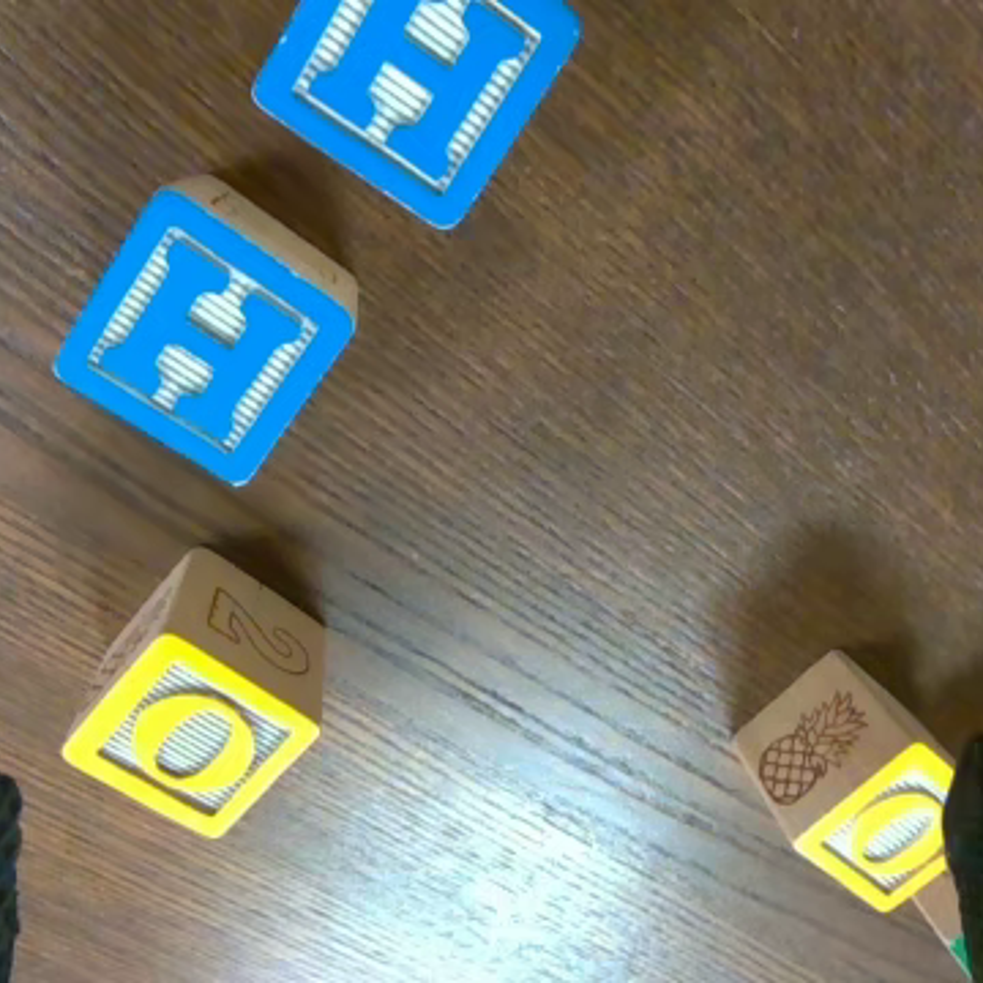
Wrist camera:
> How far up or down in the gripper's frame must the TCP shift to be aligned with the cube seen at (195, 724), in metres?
0.022 metres down.
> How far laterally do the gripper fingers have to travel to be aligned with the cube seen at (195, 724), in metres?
0.040 metres left.
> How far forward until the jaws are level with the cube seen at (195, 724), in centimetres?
3.8 centimetres.
